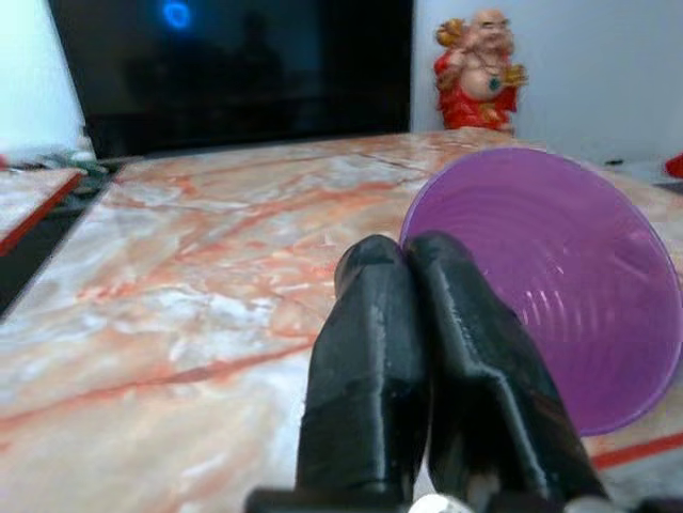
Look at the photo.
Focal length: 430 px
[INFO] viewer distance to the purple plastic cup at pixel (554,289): 5.5 inches
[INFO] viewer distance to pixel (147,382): 13.0 inches
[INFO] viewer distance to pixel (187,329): 15.3 inches
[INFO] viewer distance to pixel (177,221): 24.5 inches
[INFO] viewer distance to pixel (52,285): 18.5 inches
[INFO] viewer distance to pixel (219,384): 12.9 inches
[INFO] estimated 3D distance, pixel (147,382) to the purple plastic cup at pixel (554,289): 12.0 inches
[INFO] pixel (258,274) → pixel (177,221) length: 8.8 inches
